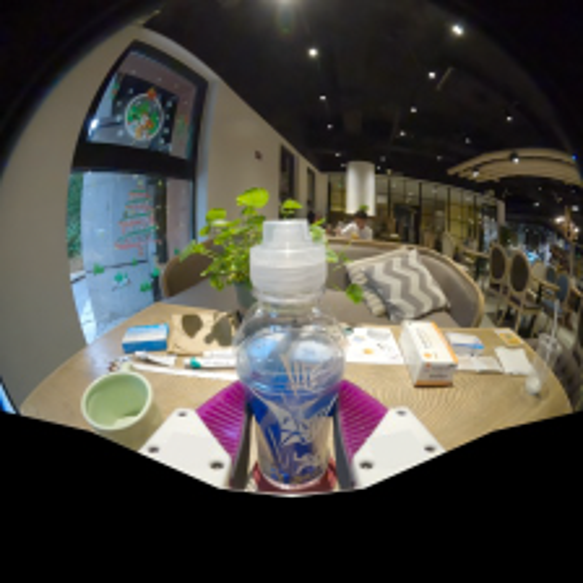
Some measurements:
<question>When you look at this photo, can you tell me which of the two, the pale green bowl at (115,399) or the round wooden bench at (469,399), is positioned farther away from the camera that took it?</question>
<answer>Checking the pale green bowl at (115,399) against the round wooden bench at (469,399), the farther from the camera turns out to be the round wooden bench.</answer>
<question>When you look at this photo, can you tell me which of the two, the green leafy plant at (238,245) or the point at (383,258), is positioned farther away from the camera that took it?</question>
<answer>Checking the green leafy plant at (238,245) against the point at (383,258), the farther from the camera turns out to be the point at (383,258).</answer>
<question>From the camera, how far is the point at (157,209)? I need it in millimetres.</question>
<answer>In camera coordinates, the point at (157,209) has a depth of 1301 mm.</answer>
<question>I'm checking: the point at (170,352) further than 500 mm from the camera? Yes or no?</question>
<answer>No</answer>
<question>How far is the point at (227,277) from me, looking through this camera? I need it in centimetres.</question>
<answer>Along the camera's viewing axis, the point at (227,277) is 43.3 cm out.</answer>
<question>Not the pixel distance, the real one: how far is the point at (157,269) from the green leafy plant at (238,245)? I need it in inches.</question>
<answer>The direct distance between the point at (157,269) and the green leafy plant at (238,245) works out to 50.4 in.</answer>
